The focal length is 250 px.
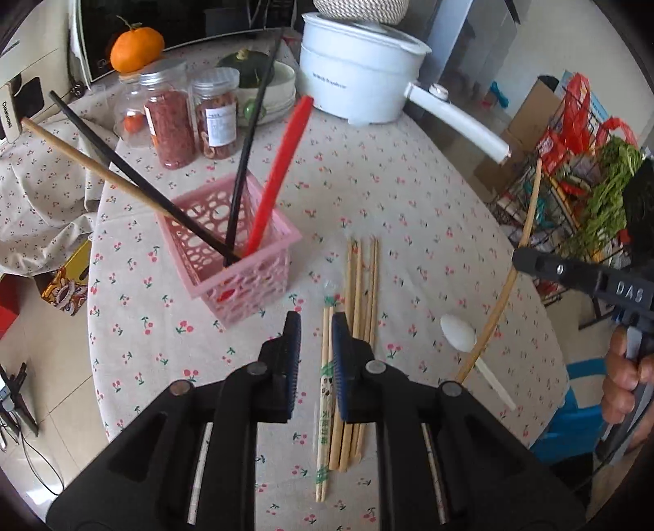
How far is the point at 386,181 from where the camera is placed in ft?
1.057

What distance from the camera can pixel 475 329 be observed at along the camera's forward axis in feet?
0.765

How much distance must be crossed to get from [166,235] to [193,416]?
0.356 ft

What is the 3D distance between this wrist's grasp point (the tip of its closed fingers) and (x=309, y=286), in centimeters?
10.2

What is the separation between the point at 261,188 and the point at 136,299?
16.3 cm

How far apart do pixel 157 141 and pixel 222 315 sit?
0.223 meters

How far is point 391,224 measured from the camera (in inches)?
11.25

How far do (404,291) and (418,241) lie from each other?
0.072 m

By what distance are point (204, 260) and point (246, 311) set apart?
58 millimetres

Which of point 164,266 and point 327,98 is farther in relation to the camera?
point 327,98

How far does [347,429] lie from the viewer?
168 mm

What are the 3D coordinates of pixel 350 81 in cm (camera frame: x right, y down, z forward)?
(5.1, -26.3, 30.8)

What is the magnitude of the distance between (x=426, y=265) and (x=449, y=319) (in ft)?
0.218

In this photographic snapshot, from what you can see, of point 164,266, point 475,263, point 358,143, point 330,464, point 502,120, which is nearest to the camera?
point 330,464

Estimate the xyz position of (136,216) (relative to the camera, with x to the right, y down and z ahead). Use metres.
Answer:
(-0.205, -0.046, 0.231)

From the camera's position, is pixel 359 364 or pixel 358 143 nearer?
pixel 359 364

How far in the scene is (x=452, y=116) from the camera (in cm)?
30.5

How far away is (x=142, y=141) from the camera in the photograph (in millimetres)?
287

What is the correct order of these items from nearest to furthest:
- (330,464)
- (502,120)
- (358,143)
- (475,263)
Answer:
(330,464), (475,263), (358,143), (502,120)

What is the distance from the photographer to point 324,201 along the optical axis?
11.22 inches

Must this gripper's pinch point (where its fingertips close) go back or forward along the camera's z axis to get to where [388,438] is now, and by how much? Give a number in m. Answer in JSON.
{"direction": "back", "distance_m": 0.082}

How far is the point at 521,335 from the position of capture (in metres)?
0.235

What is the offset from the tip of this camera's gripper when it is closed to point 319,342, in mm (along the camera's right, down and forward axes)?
(3, 38, 77)

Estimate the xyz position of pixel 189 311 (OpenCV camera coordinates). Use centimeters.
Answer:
(-11.2, 4.8, 20.0)

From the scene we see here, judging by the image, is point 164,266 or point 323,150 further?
point 323,150

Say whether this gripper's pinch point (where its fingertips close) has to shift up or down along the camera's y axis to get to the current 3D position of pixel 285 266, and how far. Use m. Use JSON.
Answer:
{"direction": "up", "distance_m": 0.029}

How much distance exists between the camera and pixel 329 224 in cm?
27.1
